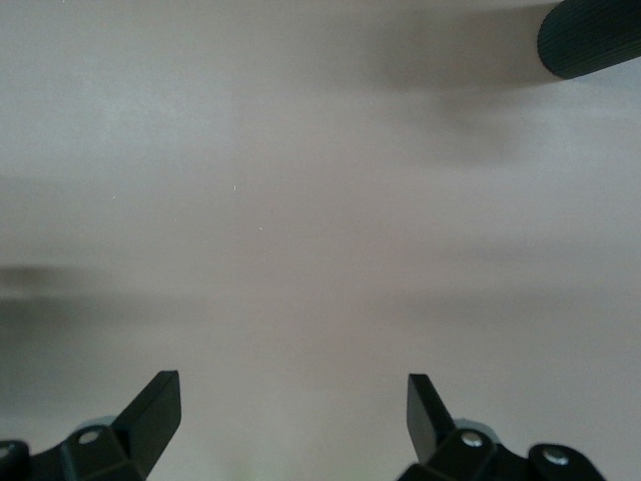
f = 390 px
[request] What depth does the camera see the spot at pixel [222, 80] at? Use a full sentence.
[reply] Judging by eye, the spot at pixel [222, 80] is 0.513 metres from the camera.
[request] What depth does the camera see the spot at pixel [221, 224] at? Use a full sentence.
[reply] Judging by eye, the spot at pixel [221, 224] is 0.553 metres from the camera.
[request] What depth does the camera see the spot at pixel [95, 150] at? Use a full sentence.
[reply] Judging by eye, the spot at pixel [95, 150] is 0.533 metres from the camera.
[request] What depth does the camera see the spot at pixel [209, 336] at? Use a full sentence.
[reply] Judging by eye, the spot at pixel [209, 336] is 0.589 metres from the camera.
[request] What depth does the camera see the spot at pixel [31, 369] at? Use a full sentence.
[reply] Judging by eye, the spot at pixel [31, 369] is 0.603 metres from the camera.
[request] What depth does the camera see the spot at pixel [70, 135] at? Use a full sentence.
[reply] Judging by eye, the spot at pixel [70, 135] is 0.528 metres from the camera.
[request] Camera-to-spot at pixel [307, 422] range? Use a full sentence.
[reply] Looking through the camera, the spot at pixel [307, 422] is about 0.619 metres away.
